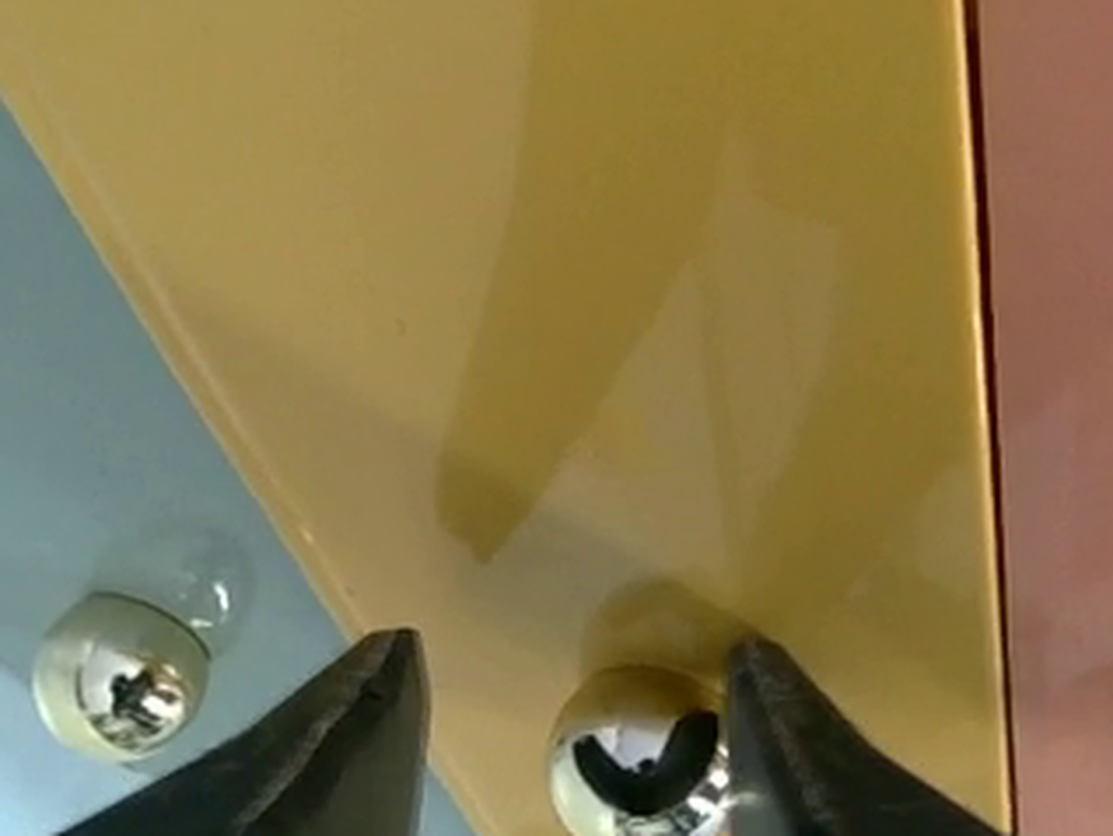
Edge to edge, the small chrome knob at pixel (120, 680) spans 0.8 in.
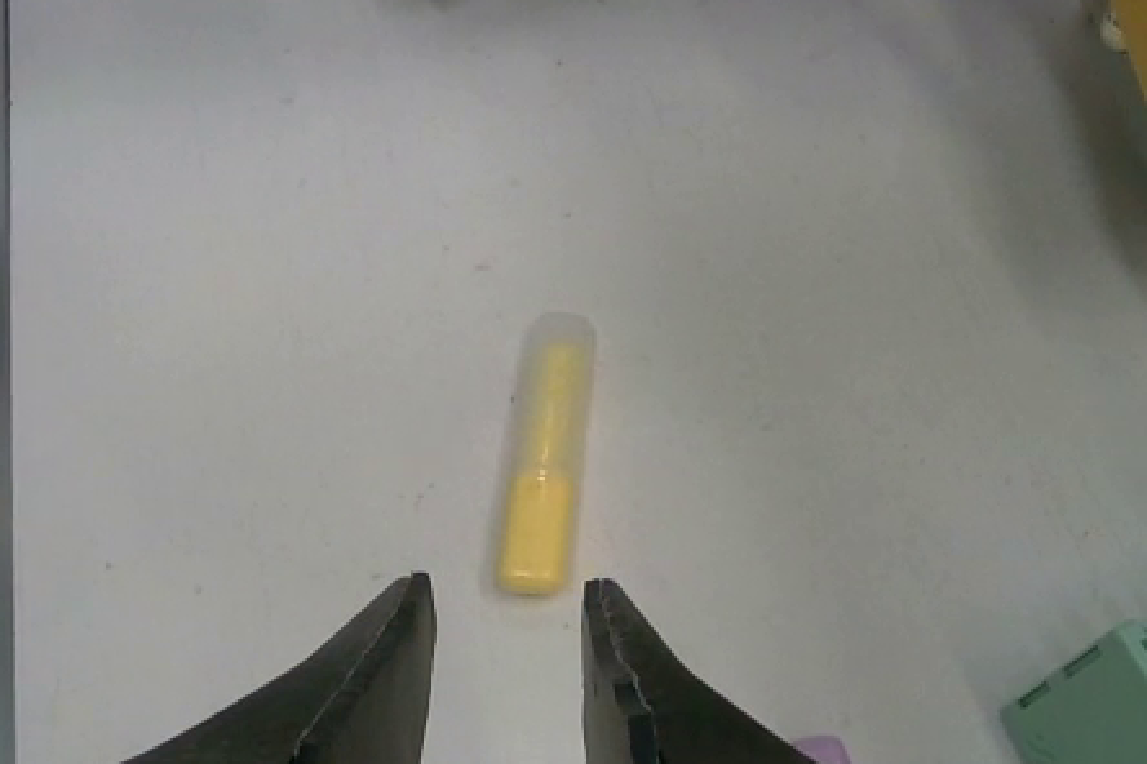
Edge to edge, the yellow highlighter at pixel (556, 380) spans 1.0 in.
